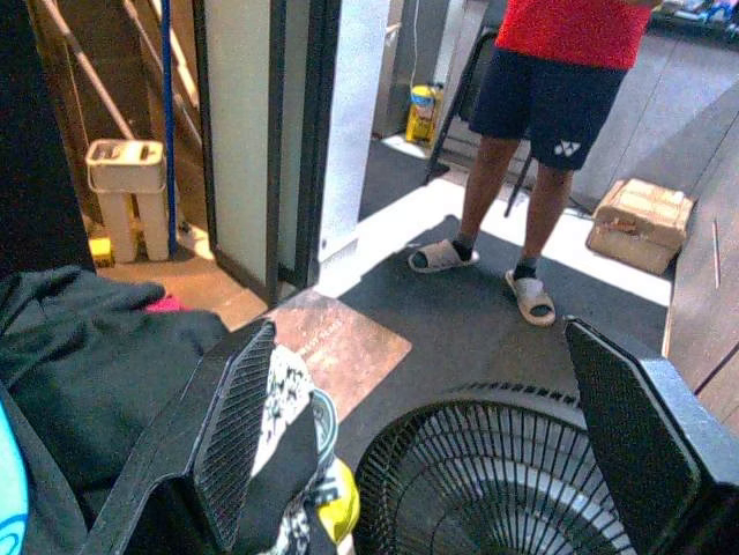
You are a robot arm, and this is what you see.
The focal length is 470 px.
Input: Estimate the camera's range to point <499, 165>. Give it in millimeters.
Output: 1224 mm
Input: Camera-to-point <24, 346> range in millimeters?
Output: 220 mm
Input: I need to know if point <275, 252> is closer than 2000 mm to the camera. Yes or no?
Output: yes
